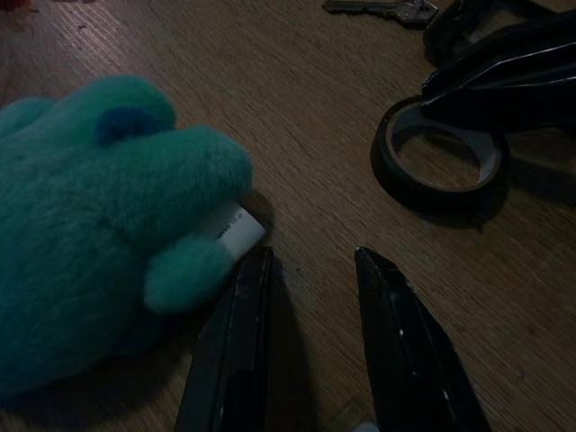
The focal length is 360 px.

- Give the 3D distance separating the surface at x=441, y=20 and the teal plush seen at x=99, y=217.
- around 6.6 inches
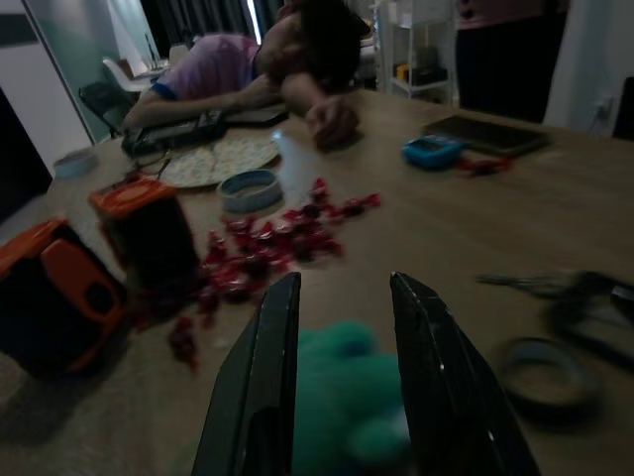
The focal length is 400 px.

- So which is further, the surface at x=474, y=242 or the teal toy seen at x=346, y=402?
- the surface at x=474, y=242
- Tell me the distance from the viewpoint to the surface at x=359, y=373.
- around 8.0 inches
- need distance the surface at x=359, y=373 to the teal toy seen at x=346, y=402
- around 0.7 inches
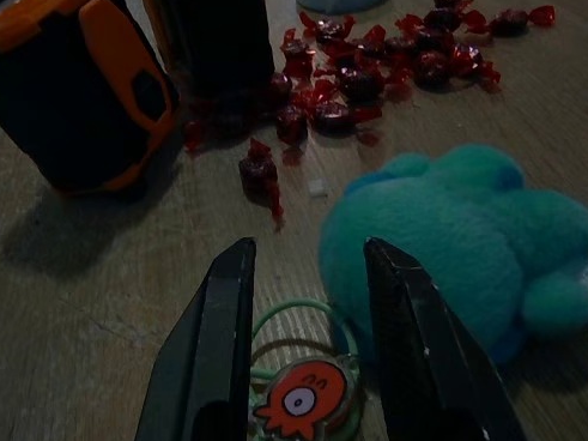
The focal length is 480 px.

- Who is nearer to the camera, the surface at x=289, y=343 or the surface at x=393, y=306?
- the surface at x=393, y=306
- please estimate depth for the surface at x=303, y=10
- around 15.4 inches
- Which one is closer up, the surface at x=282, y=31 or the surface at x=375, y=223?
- the surface at x=375, y=223
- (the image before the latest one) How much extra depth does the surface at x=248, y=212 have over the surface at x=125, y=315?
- around 5.6 inches
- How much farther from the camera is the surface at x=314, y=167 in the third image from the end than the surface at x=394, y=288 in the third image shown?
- 1.8 inches
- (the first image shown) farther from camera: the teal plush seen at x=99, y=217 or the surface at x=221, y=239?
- the surface at x=221, y=239
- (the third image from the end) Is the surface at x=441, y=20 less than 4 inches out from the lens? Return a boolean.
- false
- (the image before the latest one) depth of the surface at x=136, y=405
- around 10.0 inches
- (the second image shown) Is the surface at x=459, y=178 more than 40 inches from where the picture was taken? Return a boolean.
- false
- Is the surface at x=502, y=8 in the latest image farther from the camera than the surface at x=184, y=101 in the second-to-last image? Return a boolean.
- false
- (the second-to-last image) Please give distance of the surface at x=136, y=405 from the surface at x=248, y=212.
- around 10.3 inches
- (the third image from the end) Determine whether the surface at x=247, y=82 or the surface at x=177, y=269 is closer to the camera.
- the surface at x=177, y=269
